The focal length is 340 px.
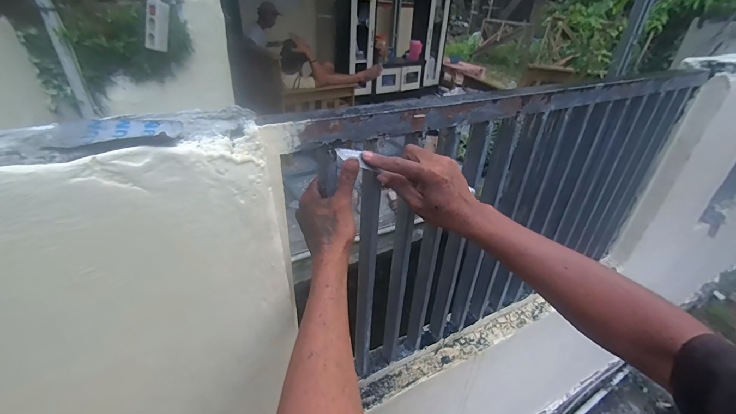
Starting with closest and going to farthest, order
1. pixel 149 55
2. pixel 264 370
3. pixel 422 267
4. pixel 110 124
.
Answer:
pixel 110 124, pixel 264 370, pixel 422 267, pixel 149 55

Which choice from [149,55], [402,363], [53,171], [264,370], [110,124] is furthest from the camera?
[149,55]

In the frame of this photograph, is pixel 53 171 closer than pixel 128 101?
Yes

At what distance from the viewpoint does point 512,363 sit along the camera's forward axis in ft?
5.34

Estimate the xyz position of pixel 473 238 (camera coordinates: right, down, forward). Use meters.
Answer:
(0.132, 0.039, 0.429)

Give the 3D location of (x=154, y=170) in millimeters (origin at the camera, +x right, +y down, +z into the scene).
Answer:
(-172, -30, 275)

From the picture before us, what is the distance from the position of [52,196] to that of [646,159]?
1173 millimetres

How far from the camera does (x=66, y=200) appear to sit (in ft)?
0.82

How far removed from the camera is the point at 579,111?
63.9 centimetres

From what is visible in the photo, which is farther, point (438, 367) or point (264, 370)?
point (438, 367)

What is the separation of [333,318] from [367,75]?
8.815 ft

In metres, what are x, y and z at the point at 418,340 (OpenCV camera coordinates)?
(0.113, 0.298, 0.764)

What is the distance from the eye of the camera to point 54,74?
3.493 feet

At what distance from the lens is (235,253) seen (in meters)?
0.35

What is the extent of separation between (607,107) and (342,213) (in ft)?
1.95

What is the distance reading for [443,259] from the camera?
69.7 cm

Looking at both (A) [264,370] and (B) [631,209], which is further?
(B) [631,209]

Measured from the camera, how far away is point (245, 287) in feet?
1.26

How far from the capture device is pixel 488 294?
0.87m

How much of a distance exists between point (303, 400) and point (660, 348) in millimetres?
346

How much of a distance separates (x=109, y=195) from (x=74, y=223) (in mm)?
31

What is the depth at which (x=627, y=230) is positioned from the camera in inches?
41.49

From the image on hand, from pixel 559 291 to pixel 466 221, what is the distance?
0.419 feet
